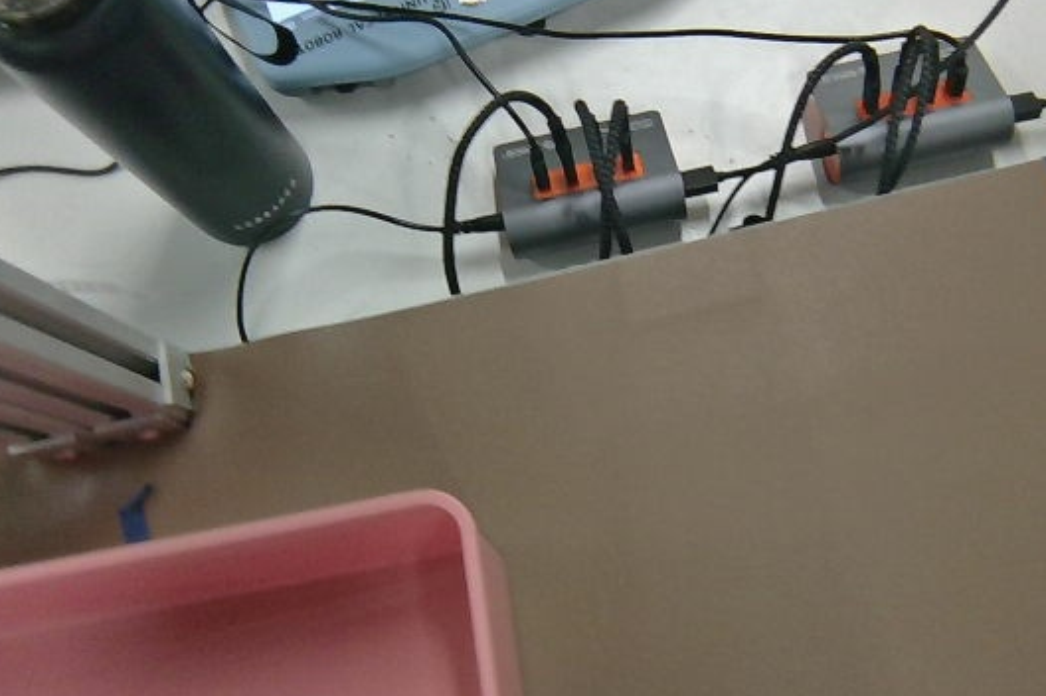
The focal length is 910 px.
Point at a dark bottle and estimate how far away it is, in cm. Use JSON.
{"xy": [89, 20], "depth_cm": 33.4}
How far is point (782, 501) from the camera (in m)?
0.360
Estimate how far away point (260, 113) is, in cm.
44.5
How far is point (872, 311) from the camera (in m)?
0.376
